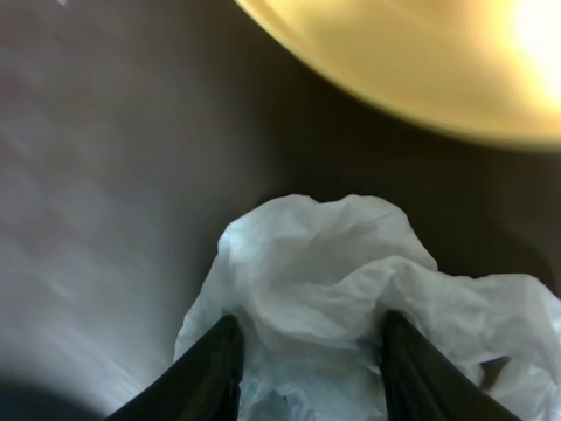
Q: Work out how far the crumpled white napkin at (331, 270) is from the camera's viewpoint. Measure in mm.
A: 92 mm
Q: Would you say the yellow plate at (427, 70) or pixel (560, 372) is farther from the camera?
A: the yellow plate at (427, 70)
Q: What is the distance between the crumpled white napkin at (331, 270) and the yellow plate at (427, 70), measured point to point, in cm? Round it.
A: 6 cm
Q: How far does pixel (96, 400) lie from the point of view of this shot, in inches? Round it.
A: 4 in
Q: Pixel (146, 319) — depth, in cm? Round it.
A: 10 cm
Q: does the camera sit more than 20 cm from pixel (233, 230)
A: no
